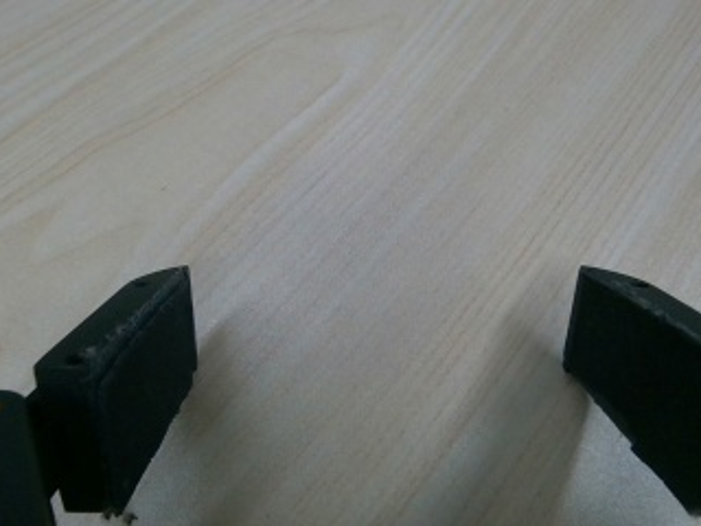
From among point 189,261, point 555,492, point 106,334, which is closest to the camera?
point 106,334

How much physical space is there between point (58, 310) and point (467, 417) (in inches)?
3.76

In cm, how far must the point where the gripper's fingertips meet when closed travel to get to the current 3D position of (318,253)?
1.8

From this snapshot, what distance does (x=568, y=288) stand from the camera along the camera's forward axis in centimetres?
11.2

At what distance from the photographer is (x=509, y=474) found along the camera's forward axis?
95 mm

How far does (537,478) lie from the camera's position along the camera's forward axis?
94 millimetres

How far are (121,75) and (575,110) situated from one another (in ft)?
0.44

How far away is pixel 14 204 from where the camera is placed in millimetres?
121

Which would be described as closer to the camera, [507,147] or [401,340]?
[401,340]

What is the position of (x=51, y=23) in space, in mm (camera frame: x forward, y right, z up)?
(153, -98, 79)

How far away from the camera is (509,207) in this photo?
122 millimetres

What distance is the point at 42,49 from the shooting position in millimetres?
147

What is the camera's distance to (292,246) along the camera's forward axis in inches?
4.59

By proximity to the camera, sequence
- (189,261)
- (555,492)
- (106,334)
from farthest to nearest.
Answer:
(189,261), (555,492), (106,334)

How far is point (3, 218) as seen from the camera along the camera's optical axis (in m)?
0.12

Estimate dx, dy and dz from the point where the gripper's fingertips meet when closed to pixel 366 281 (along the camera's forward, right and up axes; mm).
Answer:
(-1, -3, 3)

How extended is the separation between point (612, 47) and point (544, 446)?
0.406ft

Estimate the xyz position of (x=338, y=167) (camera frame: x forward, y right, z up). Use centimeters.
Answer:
(12.7, -0.3, 2.5)

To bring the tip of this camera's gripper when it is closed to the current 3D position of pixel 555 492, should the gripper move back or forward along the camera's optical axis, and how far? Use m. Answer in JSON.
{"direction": "back", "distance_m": 0.020}

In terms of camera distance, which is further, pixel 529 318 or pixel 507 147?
pixel 507 147

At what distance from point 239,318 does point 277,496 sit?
0.125 feet

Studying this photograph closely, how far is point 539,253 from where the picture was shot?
0.382 ft

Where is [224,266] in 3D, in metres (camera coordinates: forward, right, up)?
(0.114, -0.030, -0.001)

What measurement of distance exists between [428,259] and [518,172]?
0.120 ft

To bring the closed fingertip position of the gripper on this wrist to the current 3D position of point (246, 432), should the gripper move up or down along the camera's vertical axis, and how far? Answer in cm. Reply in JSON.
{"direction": "down", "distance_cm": 2.8}

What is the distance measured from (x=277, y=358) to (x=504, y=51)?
115mm
